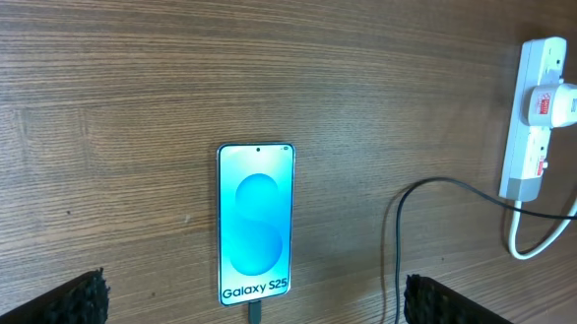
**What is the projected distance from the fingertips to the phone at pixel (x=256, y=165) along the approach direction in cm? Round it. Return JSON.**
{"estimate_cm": 18}

